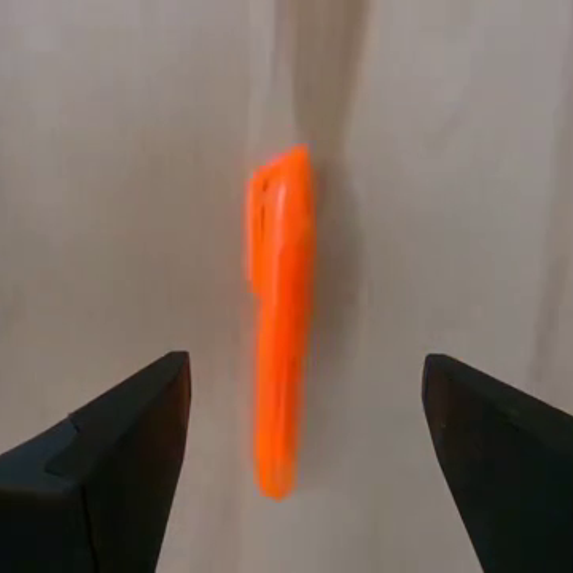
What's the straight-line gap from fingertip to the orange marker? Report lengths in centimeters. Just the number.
2.1

